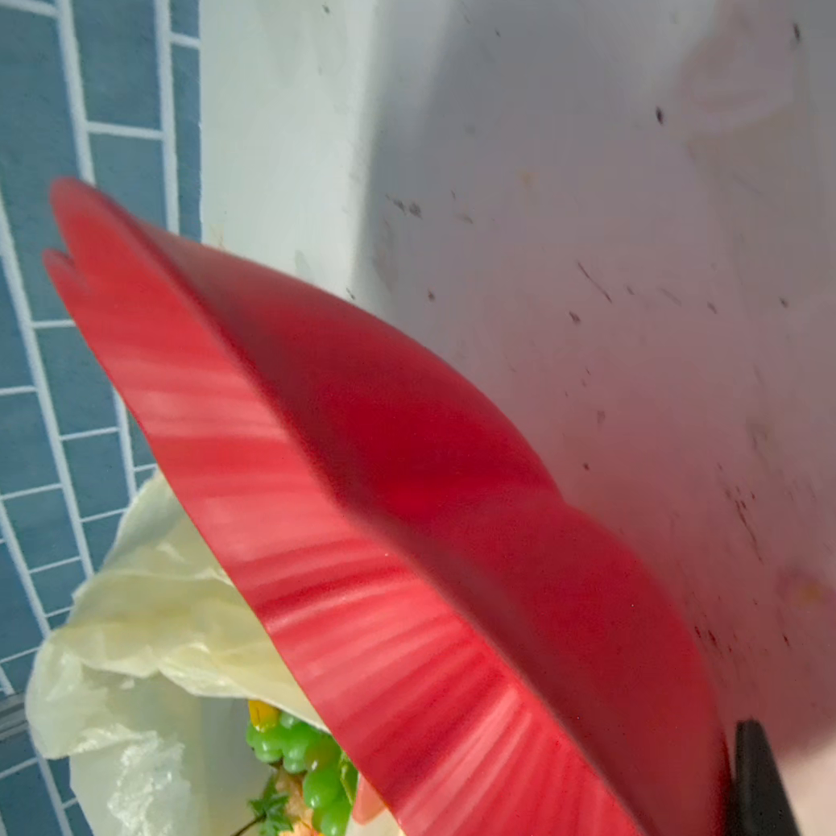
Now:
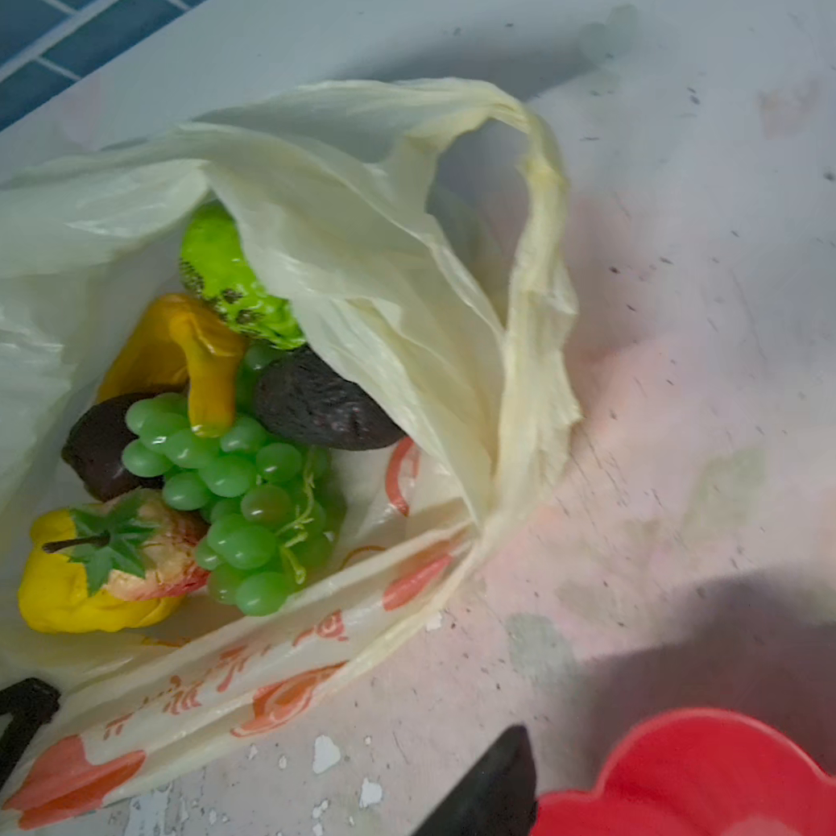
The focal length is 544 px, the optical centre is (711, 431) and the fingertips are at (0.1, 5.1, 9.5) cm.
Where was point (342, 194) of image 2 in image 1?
[146, 582]
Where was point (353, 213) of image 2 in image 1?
[161, 590]
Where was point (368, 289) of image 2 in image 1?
[178, 641]
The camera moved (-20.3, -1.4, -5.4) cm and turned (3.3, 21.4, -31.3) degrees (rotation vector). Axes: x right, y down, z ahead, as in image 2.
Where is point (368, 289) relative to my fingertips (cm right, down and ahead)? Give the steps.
In image 1: (178, 641)
Lens distortion: small
Without the rotation = (178, 641) rotated by (-3.3, -21.4, 31.3) degrees = (-606, 211)
Disparity in x = -606 − 368 = -974 px
Pixels from centre = -606 − 711 = -1317 px
Depth = (focal length × move right − pixels from centre × move ahead) ÷ disparity = (544 × (-20.3) − (-1317) × (-5.4)) ÷ (-974) = (-11043.2 − 7111.8) ÷ (-974) = -18155 ÷ (-974) = 18.6 cm
Right of the camera ≈ -11.8 cm
Down from the camera ≈ -4.6 cm
Offset = (right, down, depth) − fingertips = (-11.8, -4.6, 18.6) − (0.1, 5.1, 9.5) = (-11.9, -9.7, 9.1) cm
Between the fingers? no
